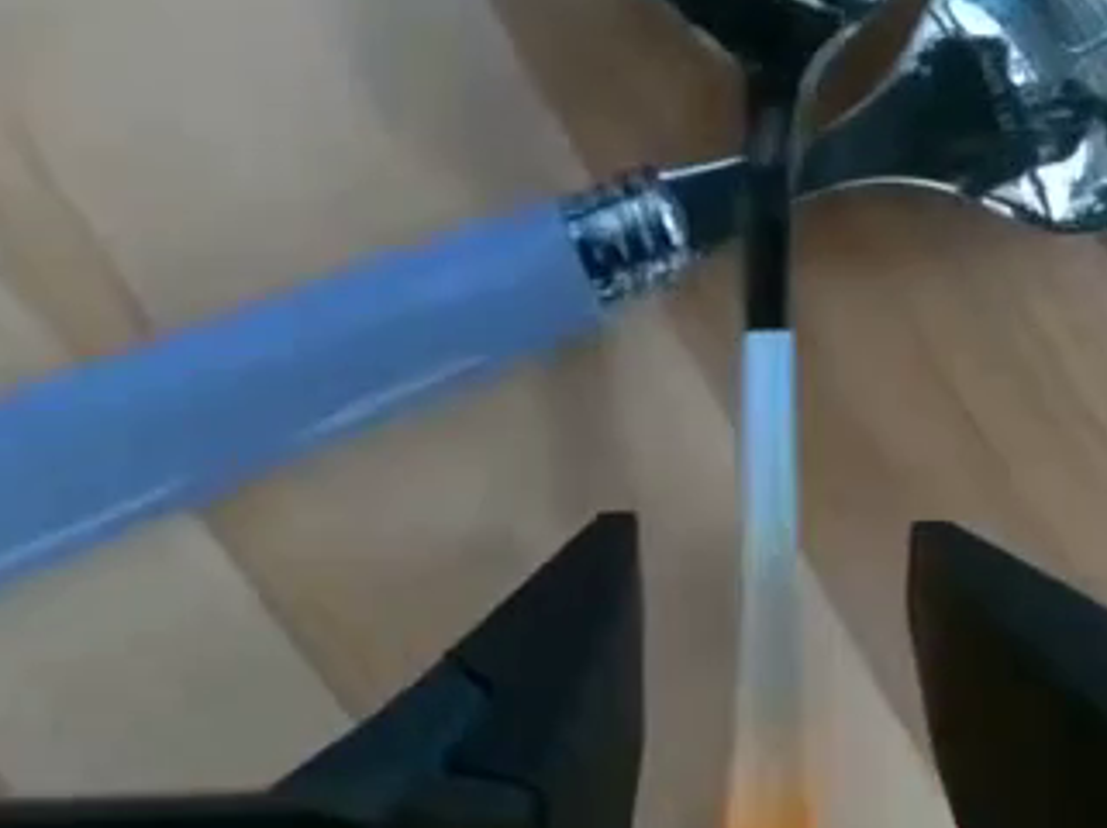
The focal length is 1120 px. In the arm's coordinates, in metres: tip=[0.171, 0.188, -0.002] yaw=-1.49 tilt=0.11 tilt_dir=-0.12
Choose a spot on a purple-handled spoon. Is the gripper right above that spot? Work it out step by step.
Purple-handled spoon: at (201, 405)
Where the gripper would land: (806, 550)
Error right in the image ≈ -0.058 m
Error up in the image ≈ 0.015 m
Image right, in the arm's axes = (cos(yaw), sin(yaw)) = (cos(-1.49), sin(-1.49)) = (0.081, -0.997)
Image up, in the arm's axes = (-sin(yaw), cos(yaw)) = (0.997, 0.081)
Move = error right · image right + error up · image up = -0.058 · (0.081, -0.997) + 0.015 · (0.997, 0.081) = (0.010, 0.059) m
Target = tip + move = (0.171, 0.188) + (0.010, 0.059) = (0.181, 0.247) m
Length of the move = √(0.010² + 0.059²) = 0.060 m
Lined up (within 0.02 m)? 0.060 ≥ 0.02, so no
